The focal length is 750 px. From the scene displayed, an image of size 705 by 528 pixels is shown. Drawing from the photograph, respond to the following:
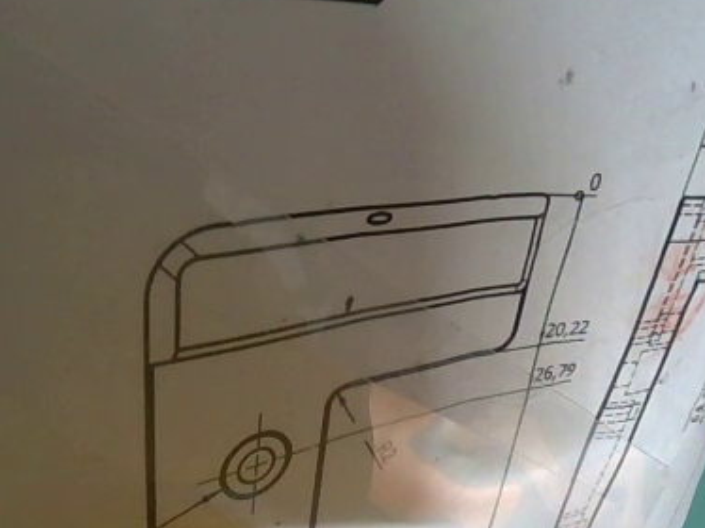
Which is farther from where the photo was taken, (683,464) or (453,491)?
(683,464)

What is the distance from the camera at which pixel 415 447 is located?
8.7cm

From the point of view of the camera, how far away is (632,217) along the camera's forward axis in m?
0.09

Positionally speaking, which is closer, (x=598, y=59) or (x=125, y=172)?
(x=125, y=172)

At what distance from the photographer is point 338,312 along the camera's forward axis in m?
0.07

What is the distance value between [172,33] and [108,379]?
0.03 m

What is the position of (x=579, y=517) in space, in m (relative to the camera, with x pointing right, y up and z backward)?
(0.038, -0.042, -0.119)

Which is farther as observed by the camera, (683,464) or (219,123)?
(683,464)

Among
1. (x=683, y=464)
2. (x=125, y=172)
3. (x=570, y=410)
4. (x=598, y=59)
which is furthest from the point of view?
(x=683, y=464)

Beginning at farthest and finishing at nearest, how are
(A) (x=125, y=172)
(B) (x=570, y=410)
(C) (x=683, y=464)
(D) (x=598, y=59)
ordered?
(C) (x=683, y=464)
(B) (x=570, y=410)
(D) (x=598, y=59)
(A) (x=125, y=172)

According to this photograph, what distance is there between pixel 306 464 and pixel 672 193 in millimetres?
59

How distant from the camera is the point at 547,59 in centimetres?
7.5

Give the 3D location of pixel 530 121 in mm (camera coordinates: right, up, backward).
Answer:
(18, 14, -77)

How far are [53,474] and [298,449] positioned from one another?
0.03 m

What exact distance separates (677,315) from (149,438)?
82mm

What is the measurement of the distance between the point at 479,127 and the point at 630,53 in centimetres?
2.1

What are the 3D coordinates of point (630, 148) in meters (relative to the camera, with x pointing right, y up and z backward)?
(0.033, 0.014, -0.088)

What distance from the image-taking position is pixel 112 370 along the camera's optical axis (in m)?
0.06

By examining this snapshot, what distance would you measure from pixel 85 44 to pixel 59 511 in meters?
0.04

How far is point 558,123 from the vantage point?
8.0 centimetres

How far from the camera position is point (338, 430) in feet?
0.26

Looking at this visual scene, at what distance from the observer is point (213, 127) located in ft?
0.19

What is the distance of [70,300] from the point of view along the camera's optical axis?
0.185 feet
